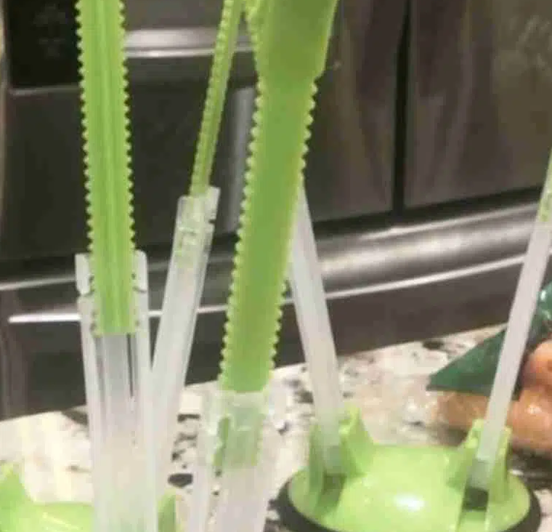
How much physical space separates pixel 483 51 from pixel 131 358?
3.06ft

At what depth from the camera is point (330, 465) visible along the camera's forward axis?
2.05 ft

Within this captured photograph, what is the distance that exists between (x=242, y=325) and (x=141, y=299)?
0.13m

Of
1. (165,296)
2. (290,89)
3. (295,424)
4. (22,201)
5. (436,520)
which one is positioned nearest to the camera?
(290,89)

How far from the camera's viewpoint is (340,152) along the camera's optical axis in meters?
1.30

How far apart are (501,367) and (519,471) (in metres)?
0.11

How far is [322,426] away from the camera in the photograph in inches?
24.2

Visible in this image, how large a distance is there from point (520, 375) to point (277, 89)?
17.1 inches

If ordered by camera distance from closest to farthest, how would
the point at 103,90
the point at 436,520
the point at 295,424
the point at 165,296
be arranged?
1. the point at 103,90
2. the point at 165,296
3. the point at 436,520
4. the point at 295,424

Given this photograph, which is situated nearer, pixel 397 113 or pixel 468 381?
pixel 468 381

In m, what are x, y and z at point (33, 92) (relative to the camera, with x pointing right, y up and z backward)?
(-0.22, 0.16, -1.17)

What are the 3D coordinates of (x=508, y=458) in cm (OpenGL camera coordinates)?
(12, -10, -67)

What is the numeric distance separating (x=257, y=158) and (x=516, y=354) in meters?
0.31

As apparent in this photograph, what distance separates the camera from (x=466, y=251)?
1.41m

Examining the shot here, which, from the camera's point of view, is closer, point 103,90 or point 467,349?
point 103,90

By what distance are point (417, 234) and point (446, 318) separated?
10 cm

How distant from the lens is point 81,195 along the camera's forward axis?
123 cm

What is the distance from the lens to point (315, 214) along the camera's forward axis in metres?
1.32

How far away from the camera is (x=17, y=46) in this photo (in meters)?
1.15

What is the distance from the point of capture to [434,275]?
1.39 m

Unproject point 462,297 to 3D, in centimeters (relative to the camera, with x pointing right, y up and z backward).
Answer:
(21, -4, -141)

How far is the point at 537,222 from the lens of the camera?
572 millimetres

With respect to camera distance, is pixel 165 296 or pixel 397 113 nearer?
pixel 165 296
